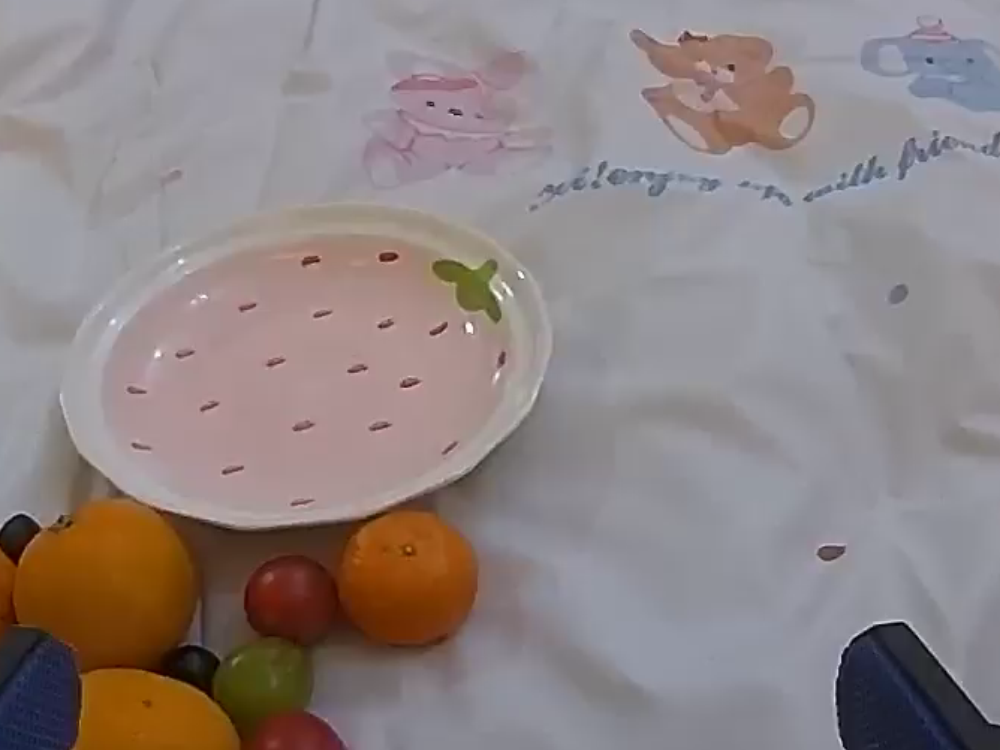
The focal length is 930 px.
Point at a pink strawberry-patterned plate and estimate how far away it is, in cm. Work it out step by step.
Position in the image: (309, 366)
Edges: (64, 391), (549, 341)
Size in the image = sqrt((549 - 64)^2 + (391 - 341)^2) = 488 px
True size: about 19.8 cm
Depth = focal length * true size / size in the image = 930 * 19.8 / 488 = 37.7 cm
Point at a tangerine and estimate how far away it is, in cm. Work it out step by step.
Position in the image: (407, 575)
Edges: (337, 577), (476, 577)
Size in the image = 476 - 337 = 139 px
True size: about 4.4 cm
Depth = focal length * true size / size in the image = 930 * 4.4 / 139 = 29.4 cm
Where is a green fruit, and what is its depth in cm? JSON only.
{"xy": [267, 675], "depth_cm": 26.4}
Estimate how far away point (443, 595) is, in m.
0.281
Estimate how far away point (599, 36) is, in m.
0.564
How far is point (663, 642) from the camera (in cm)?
26.2
